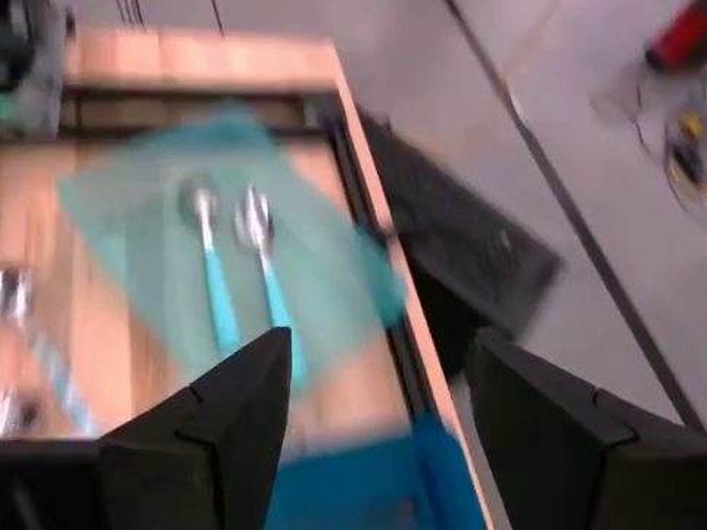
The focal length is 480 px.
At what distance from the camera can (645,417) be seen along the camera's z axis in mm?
68

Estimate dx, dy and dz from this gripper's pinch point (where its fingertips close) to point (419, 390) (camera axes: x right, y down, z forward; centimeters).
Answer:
(5.1, 9.1, 31.2)

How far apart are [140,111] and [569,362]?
1.472 meters

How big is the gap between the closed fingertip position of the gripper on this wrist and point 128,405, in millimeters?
324

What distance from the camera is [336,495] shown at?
37.2 cm

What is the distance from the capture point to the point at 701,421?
1.580 meters

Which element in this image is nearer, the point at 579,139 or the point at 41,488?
the point at 41,488

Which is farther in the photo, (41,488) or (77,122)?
(77,122)

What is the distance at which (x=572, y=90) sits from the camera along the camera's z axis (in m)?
2.388

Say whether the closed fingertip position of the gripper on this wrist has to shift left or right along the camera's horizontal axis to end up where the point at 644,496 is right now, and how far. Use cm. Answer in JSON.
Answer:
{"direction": "right", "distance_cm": 2.6}

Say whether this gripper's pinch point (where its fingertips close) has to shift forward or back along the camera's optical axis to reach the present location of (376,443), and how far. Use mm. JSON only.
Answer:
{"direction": "forward", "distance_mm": 286}

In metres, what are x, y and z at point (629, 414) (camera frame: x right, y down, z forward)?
(0.039, 0.021, 0.069)

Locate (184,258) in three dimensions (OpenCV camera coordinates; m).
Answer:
(-0.156, -0.006, 0.437)

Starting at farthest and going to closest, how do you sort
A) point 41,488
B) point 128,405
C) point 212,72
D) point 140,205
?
point 212,72 → point 140,205 → point 128,405 → point 41,488

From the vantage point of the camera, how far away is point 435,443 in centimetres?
37.2

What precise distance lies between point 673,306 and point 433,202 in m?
1.391

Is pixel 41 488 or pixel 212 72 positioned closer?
pixel 41 488

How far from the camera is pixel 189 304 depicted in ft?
1.365

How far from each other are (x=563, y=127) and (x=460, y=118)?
20.99 inches

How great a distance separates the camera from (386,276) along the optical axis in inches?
17.00

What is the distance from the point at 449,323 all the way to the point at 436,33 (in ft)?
6.310

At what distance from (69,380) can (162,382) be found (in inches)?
2.71

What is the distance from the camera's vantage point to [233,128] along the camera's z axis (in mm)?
472

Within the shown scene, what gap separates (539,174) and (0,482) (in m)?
2.151

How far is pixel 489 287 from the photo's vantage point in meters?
0.874

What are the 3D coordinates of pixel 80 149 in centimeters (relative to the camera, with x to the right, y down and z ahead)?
(-27.3, -11.6, 46.4)

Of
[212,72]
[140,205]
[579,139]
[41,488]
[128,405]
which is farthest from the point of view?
[579,139]
